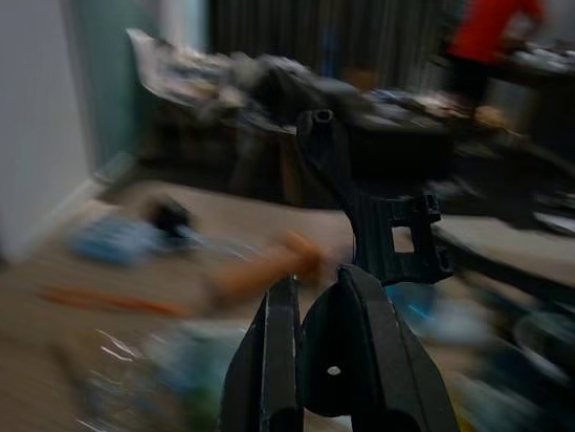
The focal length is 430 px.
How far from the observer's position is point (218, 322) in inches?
16.00

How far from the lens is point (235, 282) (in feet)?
1.386

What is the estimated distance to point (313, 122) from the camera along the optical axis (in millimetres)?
159

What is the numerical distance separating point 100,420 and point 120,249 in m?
0.220

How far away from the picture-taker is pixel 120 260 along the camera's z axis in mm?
479

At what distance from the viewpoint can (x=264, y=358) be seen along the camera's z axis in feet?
0.242

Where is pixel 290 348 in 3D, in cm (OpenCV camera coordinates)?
(0.0, 2.4, 7.6)

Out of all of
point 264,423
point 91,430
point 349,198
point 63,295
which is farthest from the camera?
point 63,295

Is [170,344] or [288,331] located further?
[170,344]

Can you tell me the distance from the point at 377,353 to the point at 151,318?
371 mm

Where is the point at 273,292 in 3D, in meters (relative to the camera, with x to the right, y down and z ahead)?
(-0.003, 0.017, 0.094)

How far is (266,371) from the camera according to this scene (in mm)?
71

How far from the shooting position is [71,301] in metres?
0.418

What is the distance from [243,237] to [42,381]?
0.294 m

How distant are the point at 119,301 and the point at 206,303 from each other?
3.38 inches

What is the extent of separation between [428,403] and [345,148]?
0.355ft

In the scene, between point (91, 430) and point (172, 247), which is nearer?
point (91, 430)

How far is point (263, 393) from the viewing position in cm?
6.8

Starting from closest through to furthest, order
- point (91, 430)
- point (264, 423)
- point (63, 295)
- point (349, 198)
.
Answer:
point (264, 423) → point (349, 198) → point (91, 430) → point (63, 295)

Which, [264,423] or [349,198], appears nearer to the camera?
[264,423]

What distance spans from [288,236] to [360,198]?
0.341 meters

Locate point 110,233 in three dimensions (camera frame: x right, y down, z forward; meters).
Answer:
(-0.213, 0.021, 0.510)

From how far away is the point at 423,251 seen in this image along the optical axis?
15.3 cm
